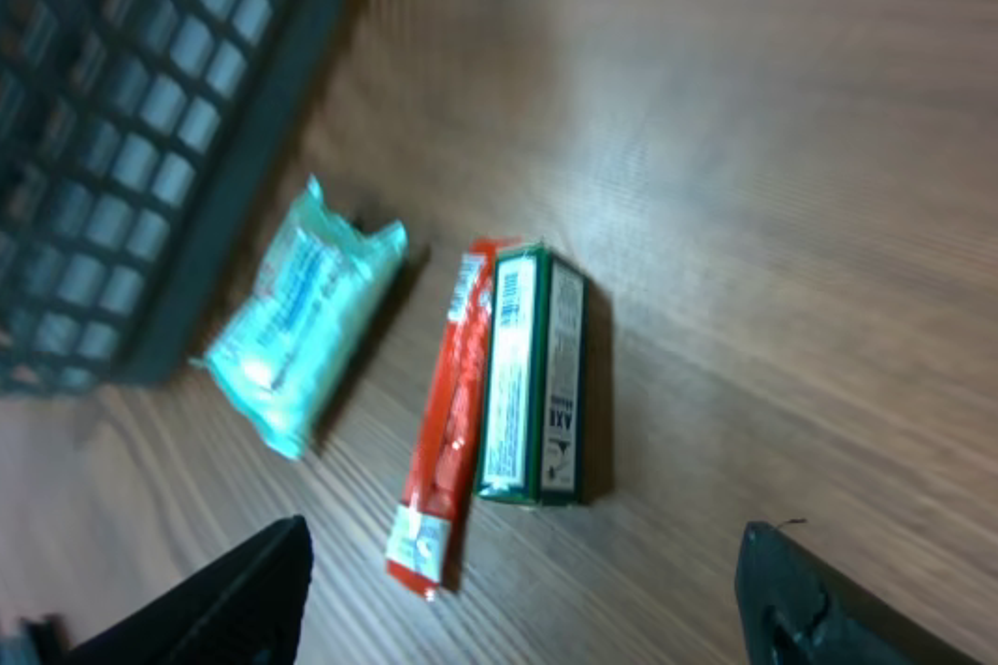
**Keeping the red stick packet at (x=440, y=481) visible while masking the mint-green packet at (x=277, y=357), from which side of the image should a card slide in: right or left?**
left

**With pixel x growing to the right, is the x of the mint-green packet at (x=277, y=357) minus the x of the barcode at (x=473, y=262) positive or negative?**
negative

